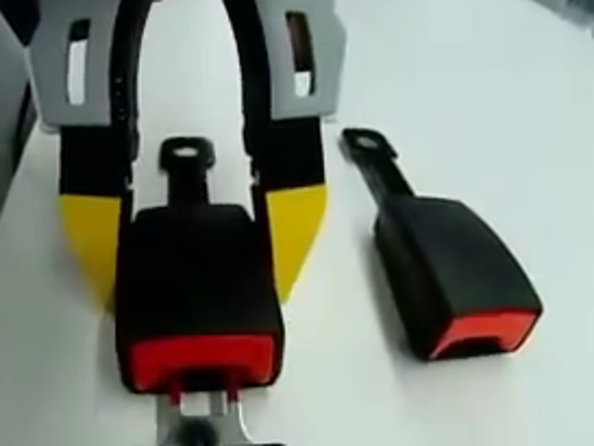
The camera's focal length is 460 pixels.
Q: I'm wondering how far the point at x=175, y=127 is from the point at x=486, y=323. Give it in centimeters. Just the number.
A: 20.4
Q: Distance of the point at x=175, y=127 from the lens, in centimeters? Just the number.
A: 27.2
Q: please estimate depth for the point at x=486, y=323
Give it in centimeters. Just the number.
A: 16.0
